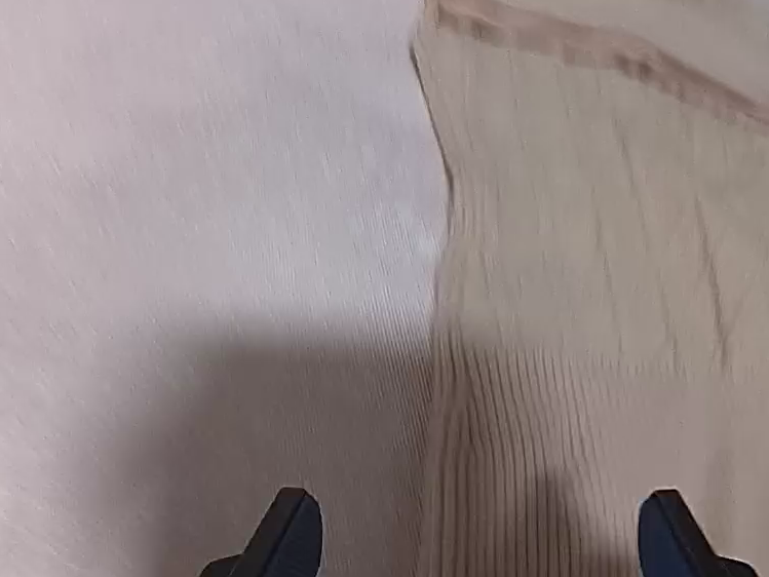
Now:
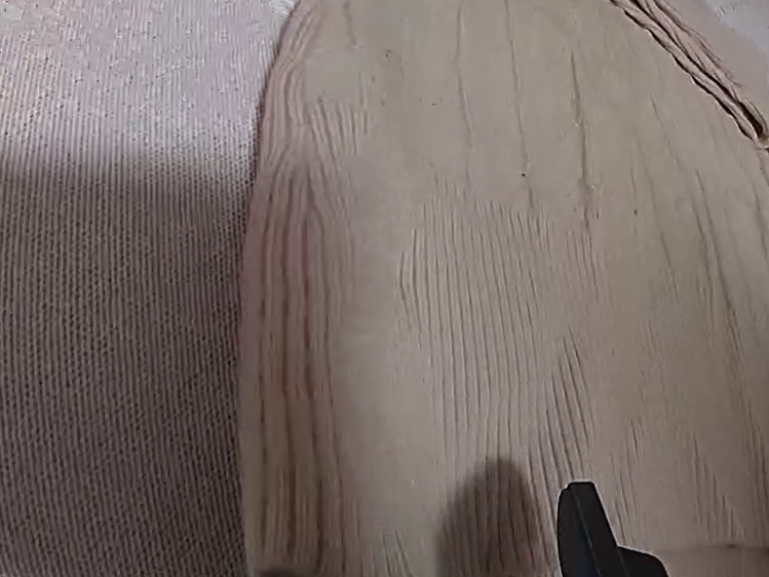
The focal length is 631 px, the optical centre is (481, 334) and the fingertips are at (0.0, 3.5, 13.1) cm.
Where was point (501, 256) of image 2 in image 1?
[652, 410]
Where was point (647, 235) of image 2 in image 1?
out of view
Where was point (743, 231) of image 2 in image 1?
out of view
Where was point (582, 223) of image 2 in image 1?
[721, 359]
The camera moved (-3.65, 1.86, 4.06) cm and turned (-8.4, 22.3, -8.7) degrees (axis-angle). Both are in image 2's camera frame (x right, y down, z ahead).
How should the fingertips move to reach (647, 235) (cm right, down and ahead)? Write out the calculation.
Same point in image 1: out of view, so can't triangulate
Estimated depth ≈ 21.7 cm
Right of the camera ≈ 5.9 cm
Down from the camera ≈ -3.5 cm
Offset = (right, down, depth) - fingertips = (5.9, -3.5, 21.7) - (0.0, 3.5, 13.1) = (5.9, -7.0, 8.6) cm
Between the fingers? no
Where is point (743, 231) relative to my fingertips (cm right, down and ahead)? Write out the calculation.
Same point in image 1: out of view, so can't triangulate
Estimated depth ≈ 28.9 cm
Right of the camera ≈ 13.0 cm
Down from the camera ≈ -5.1 cm
Offset = (right, down, depth) - fingertips = (13.0, -5.1, 28.9) - (0.0, 3.5, 13.1) = (13.0, -8.6, 15.8) cm
Between the fingers? no
